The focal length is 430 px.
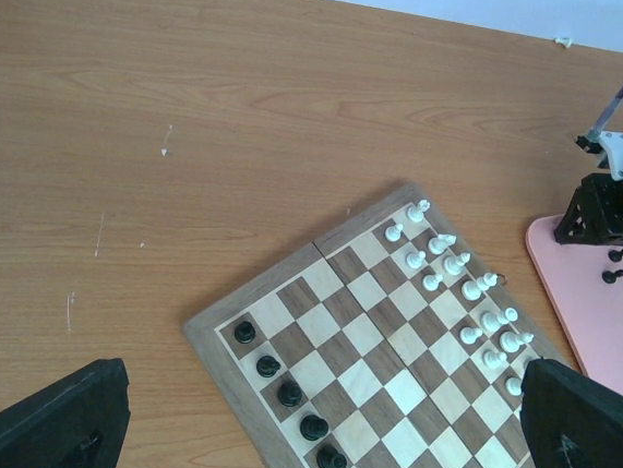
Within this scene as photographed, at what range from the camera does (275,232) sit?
43.9 centimetres

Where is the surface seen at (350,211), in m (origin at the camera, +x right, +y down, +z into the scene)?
(0.043, -0.025, 0.467)

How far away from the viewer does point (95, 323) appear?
372 mm

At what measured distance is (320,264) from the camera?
0.408 metres

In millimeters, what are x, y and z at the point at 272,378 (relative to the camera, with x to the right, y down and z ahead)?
(-33, 120, 358)

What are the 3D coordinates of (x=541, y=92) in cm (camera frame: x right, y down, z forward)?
(33.9, -20.9, 61.4)

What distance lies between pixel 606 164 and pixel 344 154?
281mm

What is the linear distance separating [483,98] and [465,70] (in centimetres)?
5.2

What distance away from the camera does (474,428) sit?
37.2 cm

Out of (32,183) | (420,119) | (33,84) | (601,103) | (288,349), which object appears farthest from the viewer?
(601,103)

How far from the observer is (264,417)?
0.344 metres

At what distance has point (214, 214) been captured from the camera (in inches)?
17.12

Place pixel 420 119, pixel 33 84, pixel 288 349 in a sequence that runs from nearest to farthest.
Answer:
pixel 288 349
pixel 33 84
pixel 420 119

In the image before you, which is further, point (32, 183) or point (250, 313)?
point (32, 183)

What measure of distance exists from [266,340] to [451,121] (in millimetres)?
374

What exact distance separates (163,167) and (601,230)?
441 millimetres

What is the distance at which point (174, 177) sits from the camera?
0.443 metres

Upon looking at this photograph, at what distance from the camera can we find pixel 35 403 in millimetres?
71

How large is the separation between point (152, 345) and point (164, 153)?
0.199 meters

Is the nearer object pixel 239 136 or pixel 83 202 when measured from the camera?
pixel 83 202

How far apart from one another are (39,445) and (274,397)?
30.2 cm

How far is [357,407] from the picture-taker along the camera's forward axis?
36.1 centimetres
